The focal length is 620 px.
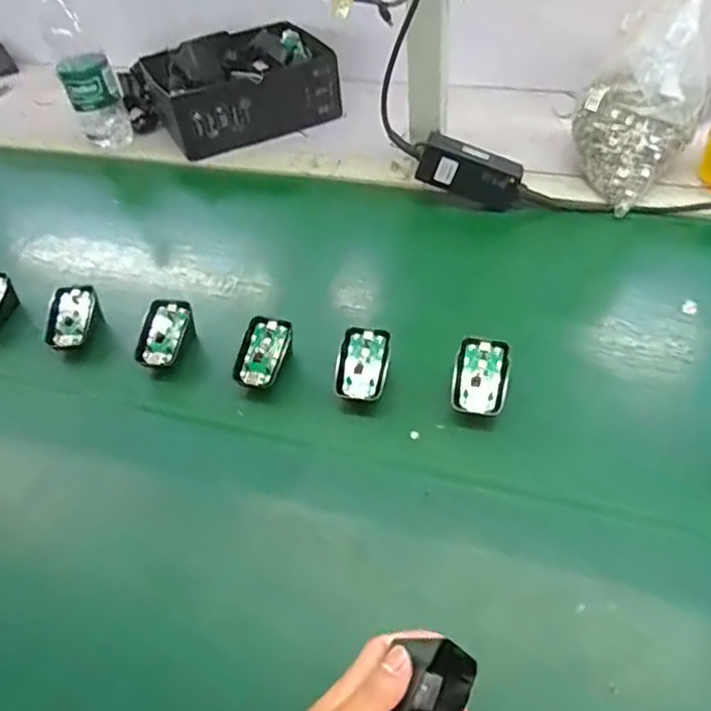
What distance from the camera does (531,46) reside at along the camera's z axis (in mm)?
961

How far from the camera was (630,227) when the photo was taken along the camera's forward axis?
0.697 meters

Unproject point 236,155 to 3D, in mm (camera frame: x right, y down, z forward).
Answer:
(-168, -283, 881)

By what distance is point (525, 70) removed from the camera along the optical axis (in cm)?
97.6

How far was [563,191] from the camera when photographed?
0.722 meters

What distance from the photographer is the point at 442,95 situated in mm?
700

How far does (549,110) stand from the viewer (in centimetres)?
85.0

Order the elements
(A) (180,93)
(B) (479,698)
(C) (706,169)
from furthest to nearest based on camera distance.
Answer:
(A) (180,93), (C) (706,169), (B) (479,698)

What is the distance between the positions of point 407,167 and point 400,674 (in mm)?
632

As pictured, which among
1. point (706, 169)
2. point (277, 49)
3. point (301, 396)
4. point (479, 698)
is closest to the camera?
point (479, 698)

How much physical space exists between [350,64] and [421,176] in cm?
26.9

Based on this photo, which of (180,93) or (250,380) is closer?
(250,380)

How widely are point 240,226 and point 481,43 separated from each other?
18.30 inches

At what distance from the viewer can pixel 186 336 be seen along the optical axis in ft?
1.987

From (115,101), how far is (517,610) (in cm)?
83.1

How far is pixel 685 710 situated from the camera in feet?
1.232

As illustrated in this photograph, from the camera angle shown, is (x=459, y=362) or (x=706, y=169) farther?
(x=706, y=169)

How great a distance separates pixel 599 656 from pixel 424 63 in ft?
1.904

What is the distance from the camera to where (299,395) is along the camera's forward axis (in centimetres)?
59.6

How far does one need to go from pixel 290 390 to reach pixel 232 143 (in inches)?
17.25

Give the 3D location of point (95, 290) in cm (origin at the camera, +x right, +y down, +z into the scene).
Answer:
(-26.9, -6.7, 64.5)

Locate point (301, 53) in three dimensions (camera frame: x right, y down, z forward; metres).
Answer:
(-0.082, -0.452, 0.933)

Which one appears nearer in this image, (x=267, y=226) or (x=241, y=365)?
(x=241, y=365)
